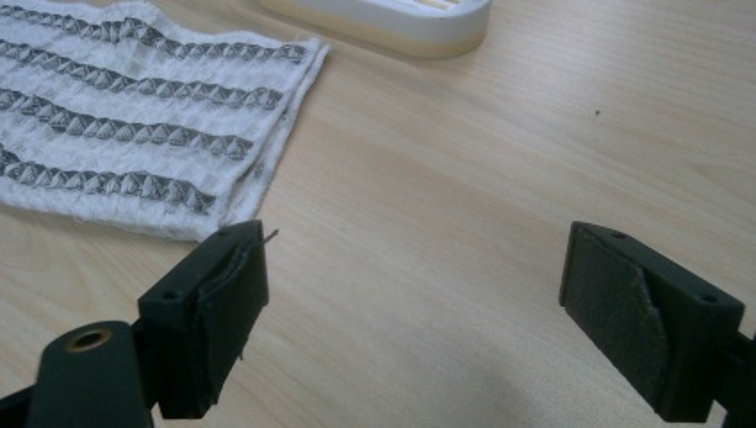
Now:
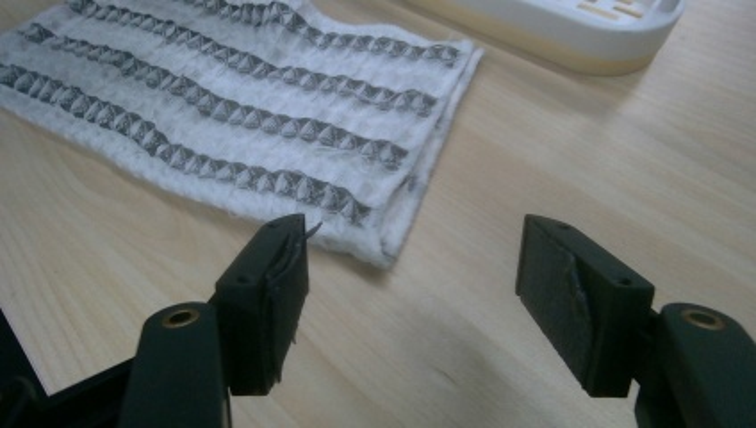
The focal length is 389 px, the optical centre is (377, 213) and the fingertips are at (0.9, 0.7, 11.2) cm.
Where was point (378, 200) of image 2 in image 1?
[222, 189]
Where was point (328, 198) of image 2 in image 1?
[173, 193]
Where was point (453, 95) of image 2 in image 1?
[299, 88]
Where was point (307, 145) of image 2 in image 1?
[157, 147]
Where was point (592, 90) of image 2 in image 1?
[430, 72]
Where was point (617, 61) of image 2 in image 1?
[446, 44]
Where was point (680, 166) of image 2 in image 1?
[503, 131]
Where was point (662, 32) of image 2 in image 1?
[478, 16]
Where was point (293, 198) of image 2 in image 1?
[137, 196]
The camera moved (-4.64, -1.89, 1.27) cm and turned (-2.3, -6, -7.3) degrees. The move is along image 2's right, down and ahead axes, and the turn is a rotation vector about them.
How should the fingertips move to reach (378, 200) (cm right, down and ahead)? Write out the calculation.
Same point in image 1: (222, 189)
Lens distortion: small
Without the rotation = (222, 189) rotated by (2.3, 6, 7.3) degrees = (272, 158)
Shift in x = 272 - 378 = -106 px
Pixels from centre = 272 - 377 = -105 px
Depth = (focal length * move right - pixels from centre * move ahead) / shift = (389 * (-4.64) - (-105) * 1.27) / (-106) = (-1804.96 - (-133.35)) / (-106) = -1671.61 / (-106) = 15.8 cm
Right of the camera = (x - centre x) * depth / focal length = (378 - 377) * 15.8 / 389 = 0.0 cm
Down from the camera = (y - centre y) * depth / focal length = (200 - 213) * 15.8 / 389 = -0.5 cm
From the fingertips = (right, down, depth) - fingertips = (0.0, -0.5, 15.8) - (0.9, 0.7, 11.2) = (-0.9, -1.2, 4.6) cm
Between the fingers? no
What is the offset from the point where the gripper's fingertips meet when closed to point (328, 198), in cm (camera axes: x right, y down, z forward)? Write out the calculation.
Same point in image 1: (173, 193)
Lens distortion: small
Without the rotation = (173, 193) rotated by (2.3, 6, 7.3) degrees = (227, 156)
Shift in x = 227 - 328 = -101 px
Pixels from centre = 227 - 377 = -150 px
Depth = (focal length * move right - pixels from centre * move ahead) / shift = (389 * (-4.64) - (-150) * 1.27) / (-101) = (-1804.96 - (-190.5)) / (-101) = -1614.46 / (-101) = 16.0 cm
Right of the camera = (x - centre x) * depth / focal length = (328 - 377) * 16.0 / 389 = -2.0 cm
Down from the camera = (y - centre y) * depth / focal length = (198 - 213) * 16.0 / 389 = -0.6 cm
From the fingertips = (right, down, depth) - fingertips = (-2.0, -0.6, 16.0) - (0.9, 0.7, 11.2) = (-2.9, -1.3, 4.8) cm
Between the fingers? no
